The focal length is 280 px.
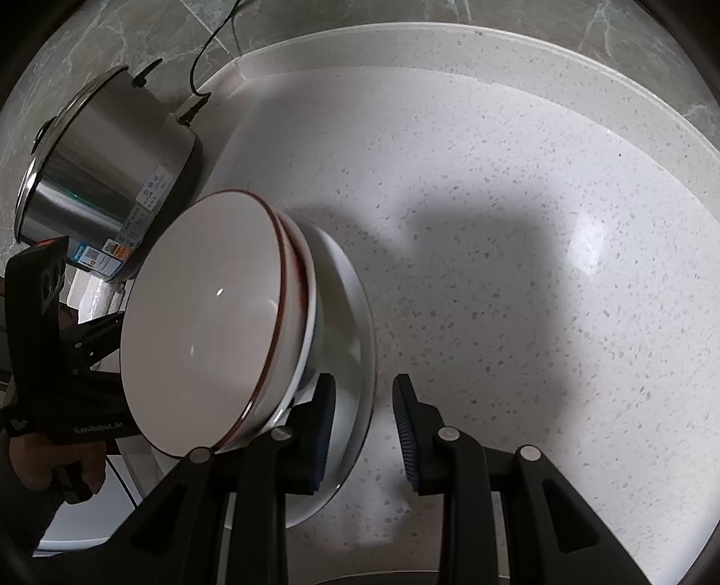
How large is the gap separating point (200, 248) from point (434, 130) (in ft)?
0.644

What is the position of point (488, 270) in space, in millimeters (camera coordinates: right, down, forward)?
(72, -24, 144)

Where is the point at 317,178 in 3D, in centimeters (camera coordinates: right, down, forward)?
(-3.6, -11.1, 20.9)

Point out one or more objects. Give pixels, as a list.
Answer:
- bowl (202,332)

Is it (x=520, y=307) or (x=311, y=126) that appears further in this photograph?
(x=311, y=126)

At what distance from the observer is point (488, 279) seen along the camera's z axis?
14.3cm

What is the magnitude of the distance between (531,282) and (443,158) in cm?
11.1

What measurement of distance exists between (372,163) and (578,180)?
0.524ft

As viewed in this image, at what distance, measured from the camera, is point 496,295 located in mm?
139

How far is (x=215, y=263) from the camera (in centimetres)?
14.4

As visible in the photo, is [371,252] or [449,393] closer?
[449,393]

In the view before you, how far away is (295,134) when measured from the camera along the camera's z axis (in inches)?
9.48

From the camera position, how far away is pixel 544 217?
0.457 ft

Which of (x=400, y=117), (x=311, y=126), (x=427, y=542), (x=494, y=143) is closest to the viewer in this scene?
(x=427, y=542)

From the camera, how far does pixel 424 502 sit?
122 millimetres

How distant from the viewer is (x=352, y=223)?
0.182 meters

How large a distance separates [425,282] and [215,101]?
1.763ft

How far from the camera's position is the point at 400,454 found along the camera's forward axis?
0.133 metres
